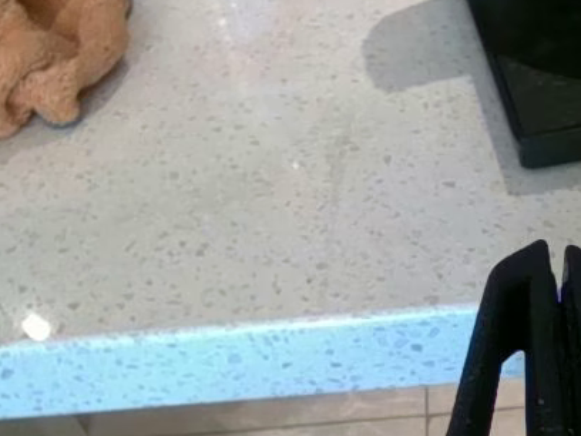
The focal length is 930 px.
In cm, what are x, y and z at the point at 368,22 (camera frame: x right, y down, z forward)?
(3.8, -9.3, 45.5)

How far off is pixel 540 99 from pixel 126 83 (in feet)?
0.630

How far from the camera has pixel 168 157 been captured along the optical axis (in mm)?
403

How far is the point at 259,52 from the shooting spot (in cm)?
45.3

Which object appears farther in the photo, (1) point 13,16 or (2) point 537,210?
(1) point 13,16

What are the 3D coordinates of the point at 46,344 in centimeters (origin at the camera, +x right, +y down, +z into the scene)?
(-8.3, 4.4, 33.7)

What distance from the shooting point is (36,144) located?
1.411 feet

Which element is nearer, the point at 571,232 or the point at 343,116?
the point at 571,232

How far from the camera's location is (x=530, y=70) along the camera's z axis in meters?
0.394

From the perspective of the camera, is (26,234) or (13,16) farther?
(13,16)

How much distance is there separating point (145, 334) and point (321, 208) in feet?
0.261

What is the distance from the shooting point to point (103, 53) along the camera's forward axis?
0.443m

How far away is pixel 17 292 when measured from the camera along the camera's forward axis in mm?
359

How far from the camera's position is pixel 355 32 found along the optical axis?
450 mm

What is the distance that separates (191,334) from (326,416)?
1047 millimetres

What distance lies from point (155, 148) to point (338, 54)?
0.094 meters

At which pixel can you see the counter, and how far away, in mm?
(275, 215), 359 mm

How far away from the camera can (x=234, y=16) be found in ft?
1.588
